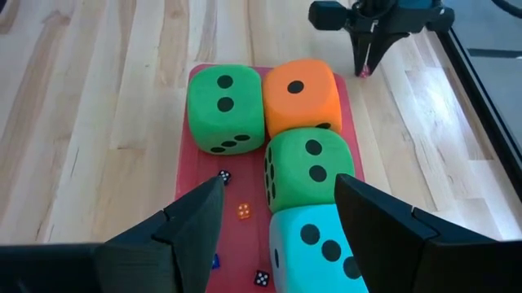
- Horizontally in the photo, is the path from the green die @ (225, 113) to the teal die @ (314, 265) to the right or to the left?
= right
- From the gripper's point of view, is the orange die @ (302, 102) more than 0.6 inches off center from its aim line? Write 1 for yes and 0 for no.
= 1
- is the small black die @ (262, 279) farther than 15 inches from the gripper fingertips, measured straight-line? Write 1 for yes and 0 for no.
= 0
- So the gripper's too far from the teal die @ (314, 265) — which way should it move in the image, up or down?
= down
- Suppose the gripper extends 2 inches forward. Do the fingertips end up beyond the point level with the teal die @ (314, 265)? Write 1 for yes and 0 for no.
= 0
